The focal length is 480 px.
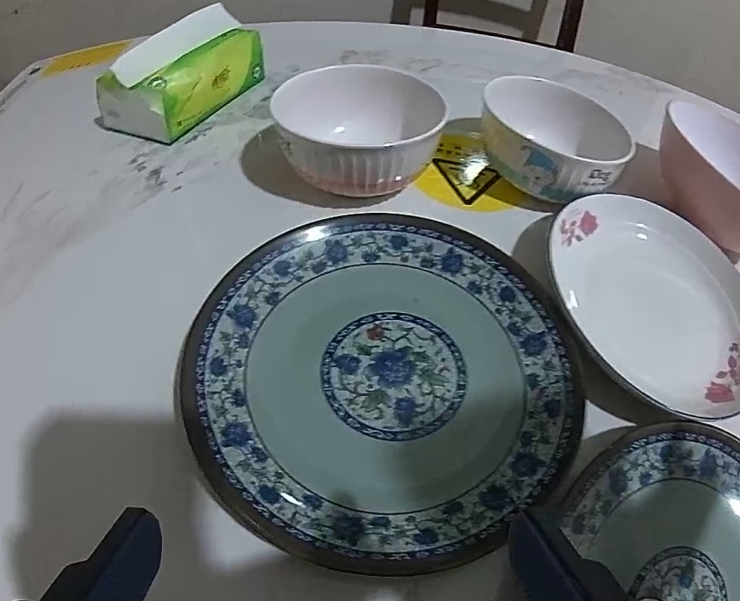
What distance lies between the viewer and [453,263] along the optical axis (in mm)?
274

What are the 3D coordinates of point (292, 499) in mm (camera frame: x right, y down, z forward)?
(-33, 85, 191)

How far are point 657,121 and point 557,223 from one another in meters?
0.331

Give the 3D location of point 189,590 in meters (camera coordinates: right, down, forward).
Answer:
(-0.078, 0.124, 0.171)

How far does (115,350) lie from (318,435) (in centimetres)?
12.9

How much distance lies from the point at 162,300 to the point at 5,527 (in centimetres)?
16.0

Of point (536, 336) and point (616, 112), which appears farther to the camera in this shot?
point (616, 112)

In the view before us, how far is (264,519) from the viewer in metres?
0.177

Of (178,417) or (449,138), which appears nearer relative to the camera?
(178,417)

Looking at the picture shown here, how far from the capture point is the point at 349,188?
29.5cm

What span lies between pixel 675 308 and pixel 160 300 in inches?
13.12

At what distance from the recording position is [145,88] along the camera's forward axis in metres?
0.333

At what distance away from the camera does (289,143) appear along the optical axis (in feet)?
0.927

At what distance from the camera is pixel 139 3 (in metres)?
0.919

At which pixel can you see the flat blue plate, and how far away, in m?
[379, 389], 0.233 m

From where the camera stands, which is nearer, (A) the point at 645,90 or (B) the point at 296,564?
(B) the point at 296,564

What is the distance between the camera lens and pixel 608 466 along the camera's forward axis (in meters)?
0.197

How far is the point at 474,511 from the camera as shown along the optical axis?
0.191 m
